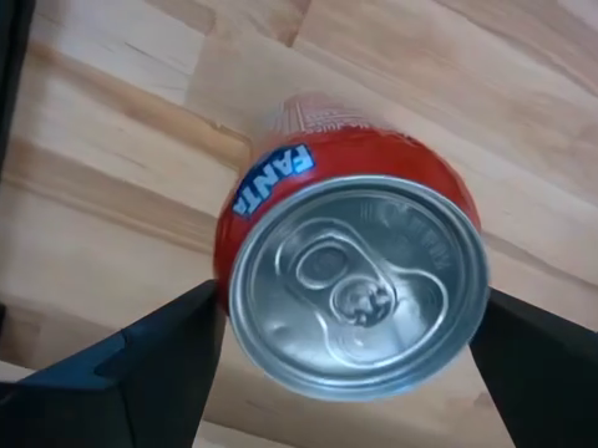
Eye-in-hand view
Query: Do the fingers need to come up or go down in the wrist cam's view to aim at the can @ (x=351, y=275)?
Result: up
